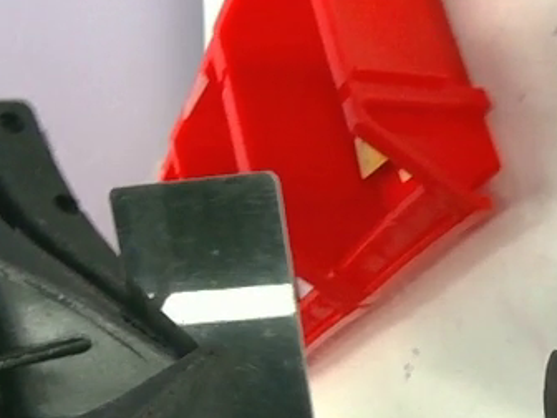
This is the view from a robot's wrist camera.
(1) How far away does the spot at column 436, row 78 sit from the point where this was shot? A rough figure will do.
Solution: 320 mm
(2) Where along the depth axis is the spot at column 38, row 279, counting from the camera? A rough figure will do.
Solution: 197 mm
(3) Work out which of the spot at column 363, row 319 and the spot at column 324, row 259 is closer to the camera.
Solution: The spot at column 324, row 259
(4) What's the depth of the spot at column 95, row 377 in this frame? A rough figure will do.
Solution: 195 mm
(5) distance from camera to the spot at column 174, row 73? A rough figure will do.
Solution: 770 mm
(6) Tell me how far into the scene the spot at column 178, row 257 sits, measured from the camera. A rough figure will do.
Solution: 201 mm
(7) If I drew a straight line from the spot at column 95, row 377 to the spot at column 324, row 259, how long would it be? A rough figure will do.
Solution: 209 mm
